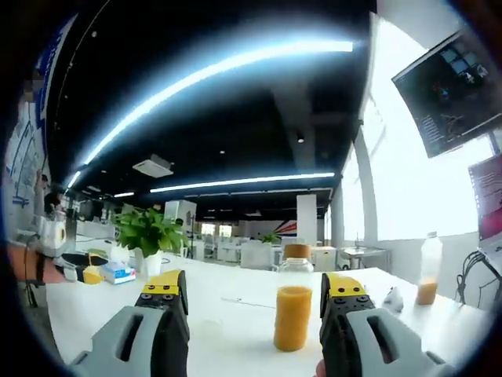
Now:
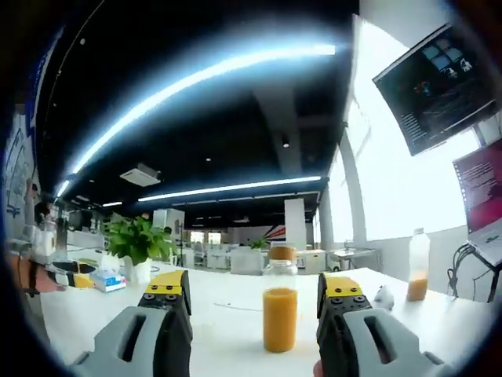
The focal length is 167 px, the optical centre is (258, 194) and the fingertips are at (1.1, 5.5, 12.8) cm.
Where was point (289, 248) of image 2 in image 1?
[305, 245]
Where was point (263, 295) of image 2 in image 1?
[278, 293]
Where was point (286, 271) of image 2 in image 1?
[302, 269]
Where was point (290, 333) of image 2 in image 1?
[302, 332]
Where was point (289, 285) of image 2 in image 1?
[303, 283]
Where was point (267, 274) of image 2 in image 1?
[283, 271]
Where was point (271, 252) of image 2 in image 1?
[289, 250]
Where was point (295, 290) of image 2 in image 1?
[310, 289]
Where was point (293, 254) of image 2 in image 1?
[309, 252]
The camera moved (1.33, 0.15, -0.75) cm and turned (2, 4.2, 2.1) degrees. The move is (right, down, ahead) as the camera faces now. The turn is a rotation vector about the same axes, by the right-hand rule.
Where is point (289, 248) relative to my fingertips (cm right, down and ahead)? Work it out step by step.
In image 1: (305, 245)
Lens distortion: small
Corrected for the turn = (305, 245) rotated by (-2, -4.2, -2.1) degrees = (294, 249)
Shift in x = 294 - 289 = 5 px, too small to triangulate
Depth by eye: about 28.1 cm
Right of the camera: about 5.4 cm
Down from the camera: about 9.6 cm
Offset = (right, down, depth) - fingertips = (5.4, 9.6, 28.1) - (1.1, 5.5, 12.8) = (4.3, 4.1, 15.3) cm
Between the fingers? no
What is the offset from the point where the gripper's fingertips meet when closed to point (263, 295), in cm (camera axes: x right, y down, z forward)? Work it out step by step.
In image 1: (278, 293)
Lens distortion: too large to triangulate
Depth by eye: about 26.8 cm
Right of the camera: about 1.0 cm
Down from the camera: about 18.8 cm
Offset = (right, down, depth) - fingertips = (1.0, 18.8, 26.8) - (1.1, 5.5, 12.8) = (-0.1, 13.3, 14.0) cm
Between the fingers? no
